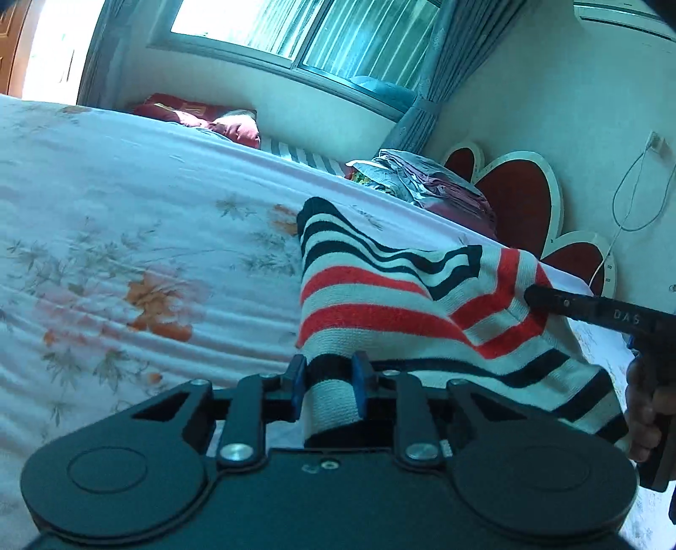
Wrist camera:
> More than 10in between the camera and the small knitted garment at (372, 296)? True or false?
False.
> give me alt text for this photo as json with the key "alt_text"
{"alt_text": "a gripper reaching toward a piece of clothing on a bed in a bright bedroom"}
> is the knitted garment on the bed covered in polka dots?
no, it has stripes rather than polka dots.
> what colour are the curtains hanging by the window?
blue
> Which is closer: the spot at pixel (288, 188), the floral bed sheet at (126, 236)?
The floral bed sheet at (126, 236).
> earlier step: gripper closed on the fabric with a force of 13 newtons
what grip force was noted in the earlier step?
13 newtons
